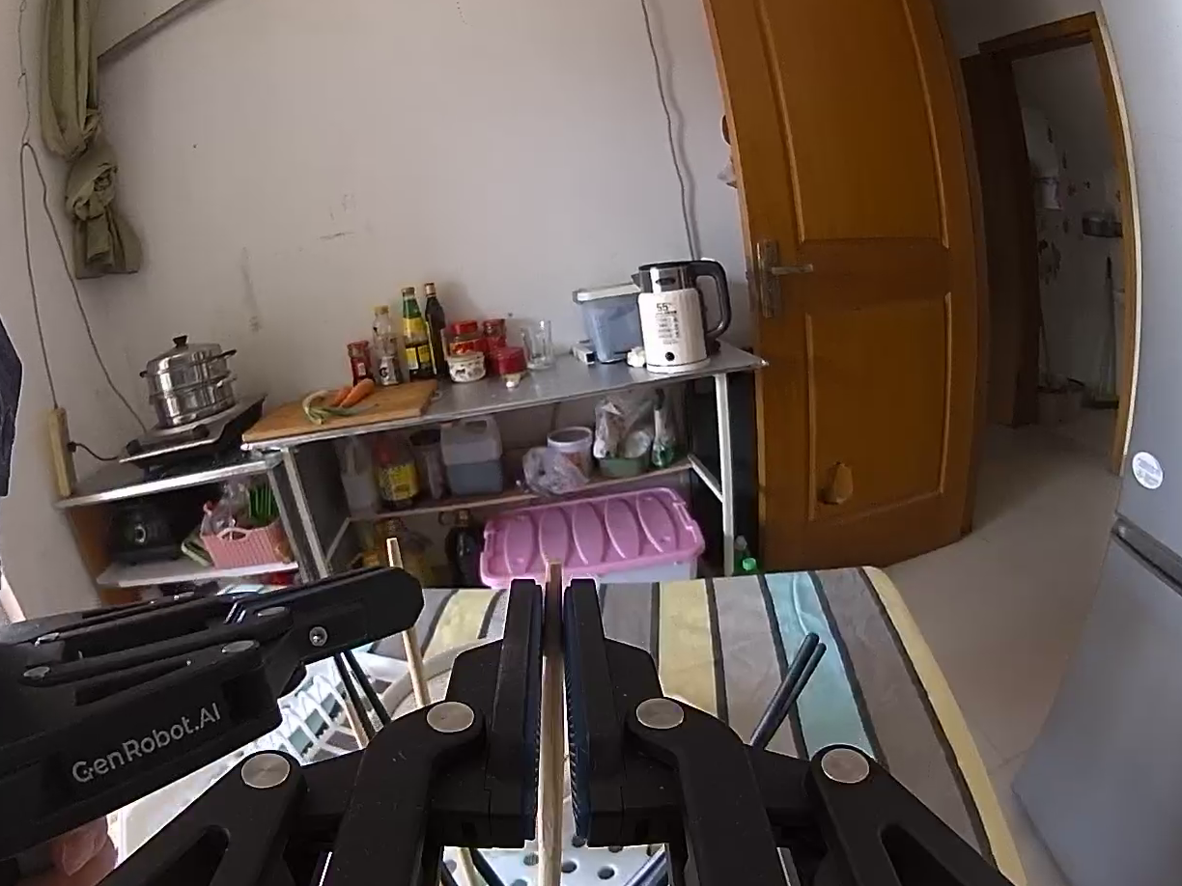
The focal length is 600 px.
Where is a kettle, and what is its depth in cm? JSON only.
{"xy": [681, 339], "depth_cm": 125.5}
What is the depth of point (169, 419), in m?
1.330
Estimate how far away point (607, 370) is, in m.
1.436
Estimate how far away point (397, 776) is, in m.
0.065
